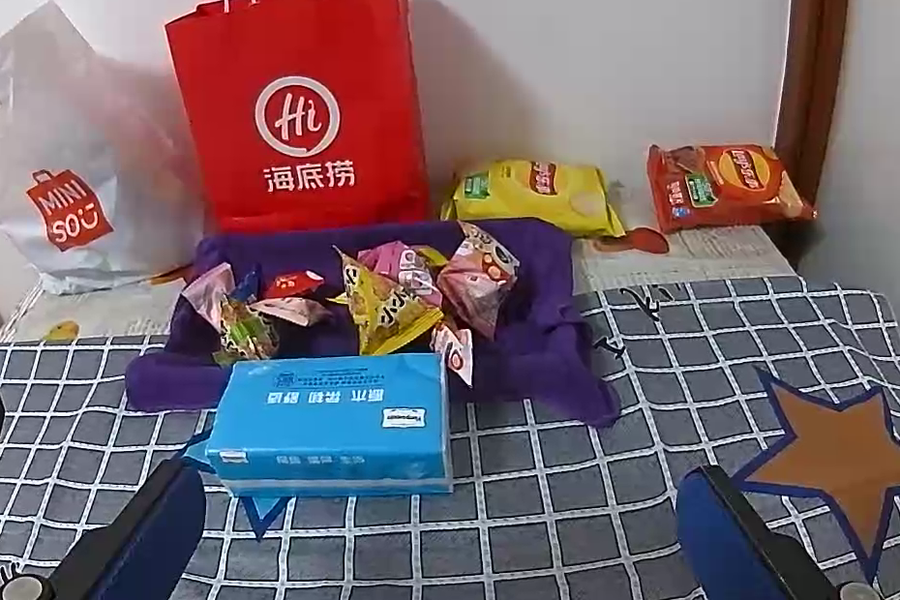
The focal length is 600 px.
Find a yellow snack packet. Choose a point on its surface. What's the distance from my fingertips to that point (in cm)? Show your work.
Where the fingertips would meet: at (447, 466), depth ~ 12.9 cm
Yellow snack packet: at (389, 314), depth ~ 44.0 cm
Forward = object depth - fingertip depth = 44.0 - 12.9 = 31.1 cm
Right of the fingertips ~ -4.0 cm
Down from the fingertips ~ -2.8 cm
Distance = sqrt(forward**2 + right**2 + down**2) = sqrt(31.1**2 + (-4.0)**2 + (-2.8)**2) = 31.5 cm
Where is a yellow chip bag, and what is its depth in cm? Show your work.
Position in the image: (566, 196)
Edges: (455, 188), (608, 203)
Apparent span = sqrt((608 - 455)**2 + (203 - 188)**2) = 154 px
Physical span ~ 16.6 cm
Depth = focal length * physical span / apparent span = 600 * 16.6 / 154 = 64.7 cm
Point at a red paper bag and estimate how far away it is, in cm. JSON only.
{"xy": [297, 82], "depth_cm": 52.9}
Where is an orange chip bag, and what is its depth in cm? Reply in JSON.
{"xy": [744, 183], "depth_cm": 62.1}
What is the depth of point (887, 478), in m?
0.332
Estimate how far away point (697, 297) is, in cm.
51.7
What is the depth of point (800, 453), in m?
0.370
